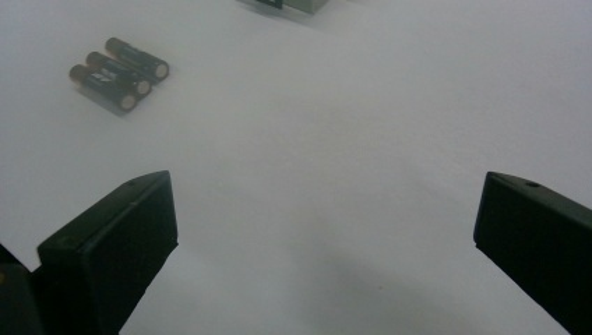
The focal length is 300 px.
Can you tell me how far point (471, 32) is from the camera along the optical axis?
8.98 inches

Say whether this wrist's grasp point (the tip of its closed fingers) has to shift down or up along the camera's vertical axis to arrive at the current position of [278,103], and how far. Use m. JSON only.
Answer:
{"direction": "up", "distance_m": 0.048}

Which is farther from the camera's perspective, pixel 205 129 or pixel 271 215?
pixel 205 129

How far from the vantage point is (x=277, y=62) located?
217 mm

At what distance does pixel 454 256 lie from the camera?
0.480 feet

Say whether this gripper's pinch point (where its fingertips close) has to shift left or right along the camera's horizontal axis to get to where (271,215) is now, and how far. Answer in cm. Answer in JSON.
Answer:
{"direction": "left", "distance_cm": 2.1}

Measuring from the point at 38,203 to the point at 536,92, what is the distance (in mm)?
309

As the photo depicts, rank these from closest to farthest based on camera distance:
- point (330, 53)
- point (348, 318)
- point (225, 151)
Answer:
point (348, 318) < point (225, 151) < point (330, 53)

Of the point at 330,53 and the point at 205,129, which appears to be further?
the point at 330,53

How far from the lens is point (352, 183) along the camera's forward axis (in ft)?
0.55

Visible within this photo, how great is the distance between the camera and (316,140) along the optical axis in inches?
7.18

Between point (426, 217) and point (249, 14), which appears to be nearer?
point (426, 217)

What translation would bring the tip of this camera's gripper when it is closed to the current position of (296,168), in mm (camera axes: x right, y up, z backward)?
(-8, 6, -61)

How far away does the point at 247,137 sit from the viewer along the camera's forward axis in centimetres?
18.5

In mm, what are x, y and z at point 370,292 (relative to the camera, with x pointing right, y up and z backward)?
(35, -58, -139)

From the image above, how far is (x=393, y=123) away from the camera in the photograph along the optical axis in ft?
0.61

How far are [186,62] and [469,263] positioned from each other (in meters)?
0.22

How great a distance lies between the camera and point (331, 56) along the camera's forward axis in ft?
0.72

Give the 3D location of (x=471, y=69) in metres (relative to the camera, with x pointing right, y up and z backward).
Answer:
(0.121, 0.068, -0.208)

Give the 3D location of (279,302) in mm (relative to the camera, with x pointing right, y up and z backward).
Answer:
(-7, -62, -139)

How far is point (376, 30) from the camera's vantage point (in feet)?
0.76

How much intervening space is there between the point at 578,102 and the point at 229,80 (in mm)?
227

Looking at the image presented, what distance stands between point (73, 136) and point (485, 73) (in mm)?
274

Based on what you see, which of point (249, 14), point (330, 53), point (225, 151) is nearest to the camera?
point (225, 151)

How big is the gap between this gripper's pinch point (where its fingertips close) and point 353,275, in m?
0.06

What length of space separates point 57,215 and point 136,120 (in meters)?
0.07

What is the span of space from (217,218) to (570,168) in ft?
0.64
